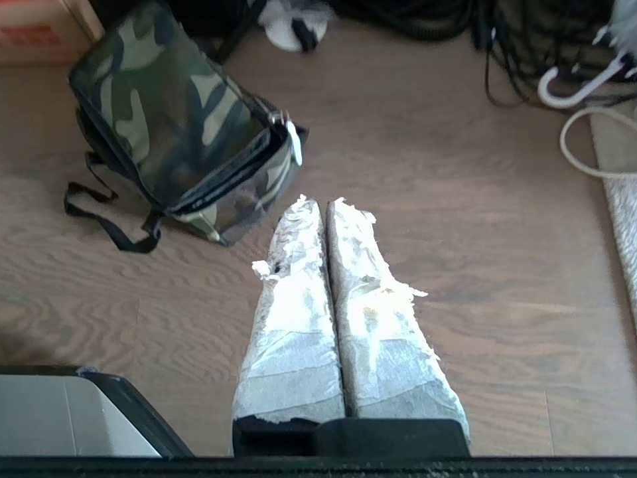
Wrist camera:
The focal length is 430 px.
[request] Identify the one closer to the camera: the point at (x=170, y=78) or the point at (x=348, y=130).
[reply] the point at (x=170, y=78)
[request] What distance is the point at (x=156, y=160) from the camera at? A rough figure will do. Don't use digits.
[reply] twenty-two inches
[request] I need to know which of the point at (x=502, y=438) and the point at (x=600, y=154) is farther from the camera.
[reply] the point at (x=600, y=154)
[request] So is the point at (x=202, y=307) further from the camera than 20 inches, would you say?
[reply] yes
[request] How far from the point at (x=502, y=438) is the point at (x=348, y=130)? A rough figure will do. Don't use digits.
[reply] twenty-one inches
[request] Give me the direct distance from the point at (x=600, y=154) to the point at (x=202, y=307). A rough figure will do. Don't use digits.
[reply] twenty-seven inches
[request] Find the distance between the point at (x=156, y=160) and the point at (x=170, y=78). A rough figure will do. Don't use digits.
[reply] five inches
